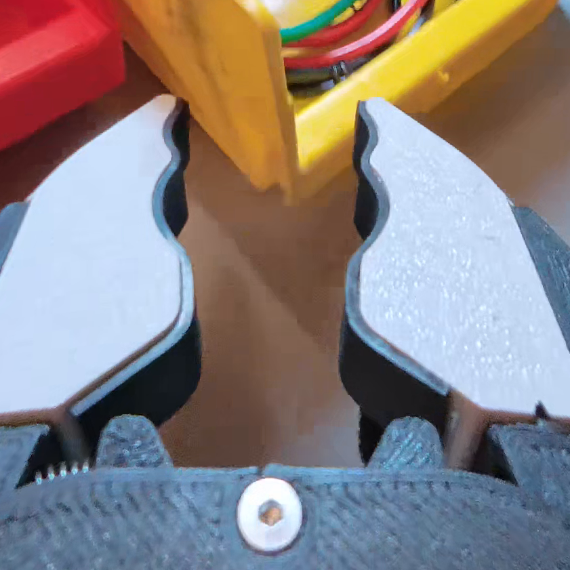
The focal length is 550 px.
What is the Euclidean distance between the point at <477, 554> and the point at <463, 139>?
A) 0.19m
B) 0.09m
A

What is the Euclidean distance between the point at <146, 262> and the point at <68, 36>?
A) 0.10m
B) 0.18m
A

What is the Euclidean distance between the point at <287, 347> and the point at <97, 278>?
A) 0.04m
B) 0.07m
C) 0.11m
D) 0.02m
C

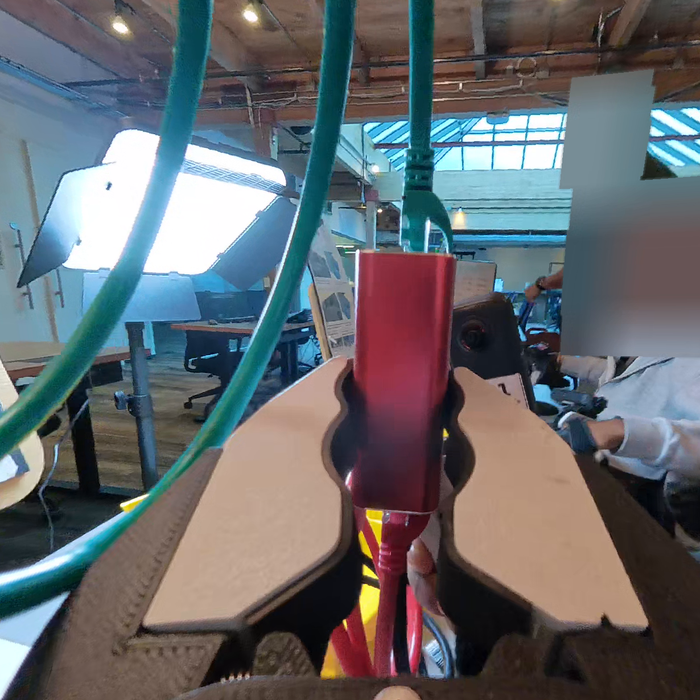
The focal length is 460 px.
What is the Euclidean distance between the point at <67, 611> and the point at <631, 443>?
A) 0.91m
B) 0.63m
C) 0.44m
A

What is the Euclidean distance between the point at <524, 624> and the point at <31, 112>?
A) 6.45m
B) 9.29m
A

What is the Euclidean distance between the point at <517, 453> and the point at <180, 622>?
A) 0.06m
B) 0.05m
C) 0.03m
A

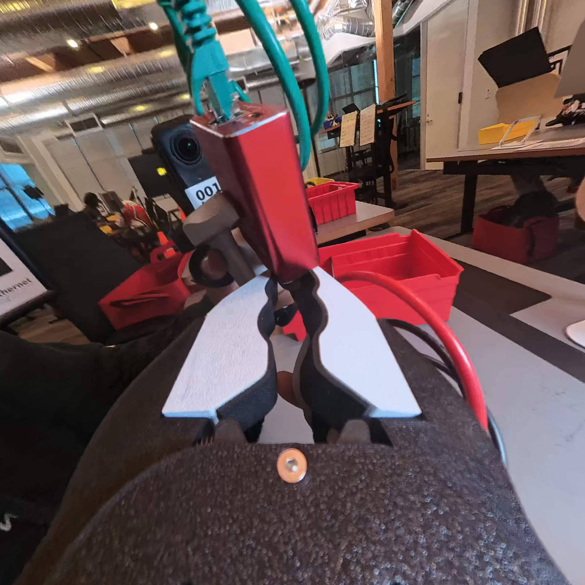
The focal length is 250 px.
What is the Euclidean distance between the point at <24, 184> and the point at <459, 105>?
A) 17.07m
B) 8.08m
B

What is the Euclidean distance between the point at <225, 79> and the point at <529, 475>?
A) 0.37m
B) 1.61m
C) 0.99m
D) 0.61m
A

What is the Euclidean distance between the point at <385, 124> and the point at <221, 369>?
A) 5.87m
B) 3.69m
B

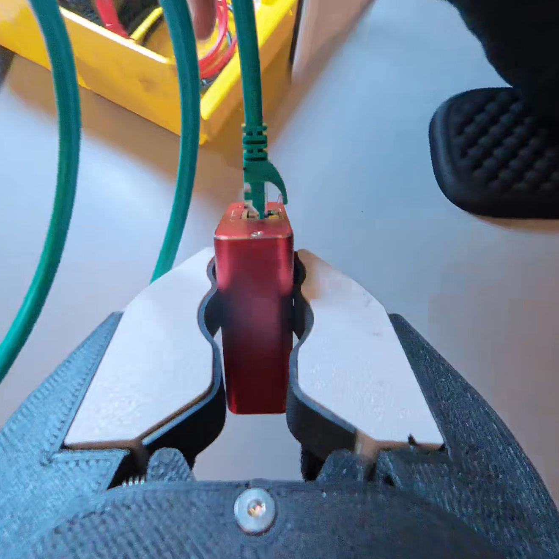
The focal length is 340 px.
What is the Euclidean distance between the point at <249, 66> and the point at <152, 25>?
A) 0.06m
B) 0.35m
C) 0.10m
D) 0.19m
B

What is the Euclidean distance between the point at <438, 550> and the point at <520, 319>?
A) 0.17m
B) 0.09m
C) 0.05m
D) 0.30m
D

What is the Euclidean distance between the point at <334, 392> and the point at <203, 376>?
0.03m

